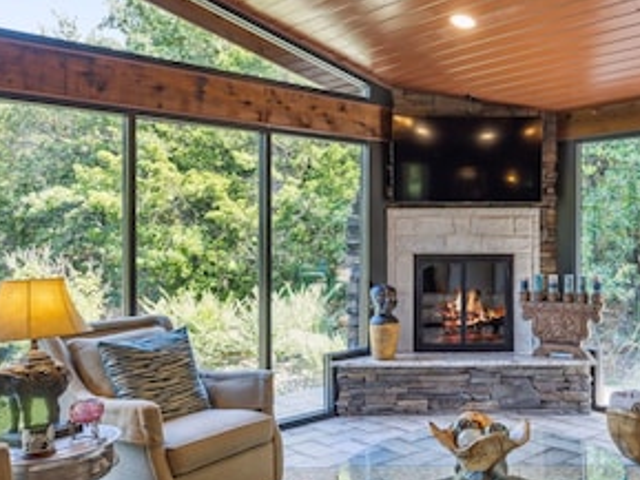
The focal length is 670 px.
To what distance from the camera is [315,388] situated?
5.46m

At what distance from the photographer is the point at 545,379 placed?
5097 mm

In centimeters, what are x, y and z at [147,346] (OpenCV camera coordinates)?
(-87, 56, 386)

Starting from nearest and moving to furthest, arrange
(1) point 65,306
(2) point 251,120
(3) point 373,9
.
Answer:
(1) point 65,306 → (3) point 373,9 → (2) point 251,120

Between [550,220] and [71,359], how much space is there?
147 inches

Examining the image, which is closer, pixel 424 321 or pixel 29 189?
pixel 29 189

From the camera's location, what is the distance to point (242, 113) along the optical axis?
4992 mm

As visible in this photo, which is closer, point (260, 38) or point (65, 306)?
point (65, 306)

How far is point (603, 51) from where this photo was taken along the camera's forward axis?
4.03 metres

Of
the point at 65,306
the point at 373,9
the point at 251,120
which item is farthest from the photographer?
the point at 251,120

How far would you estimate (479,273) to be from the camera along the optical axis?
5.65 metres

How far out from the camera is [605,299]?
17.3 feet

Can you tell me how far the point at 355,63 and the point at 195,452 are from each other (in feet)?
10.5

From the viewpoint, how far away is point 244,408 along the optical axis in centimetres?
401

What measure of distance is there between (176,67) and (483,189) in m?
2.51

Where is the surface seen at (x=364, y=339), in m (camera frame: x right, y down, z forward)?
(0.40, 0.83, 5.64)

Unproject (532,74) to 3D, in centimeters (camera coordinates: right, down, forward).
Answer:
(156, -122, 465)

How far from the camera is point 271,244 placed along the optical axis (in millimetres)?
5173

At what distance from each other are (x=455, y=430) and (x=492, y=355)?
301 centimetres

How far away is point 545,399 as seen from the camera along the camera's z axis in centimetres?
510

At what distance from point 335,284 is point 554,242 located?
1.92 m

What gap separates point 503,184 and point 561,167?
0.60m

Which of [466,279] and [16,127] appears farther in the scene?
[466,279]
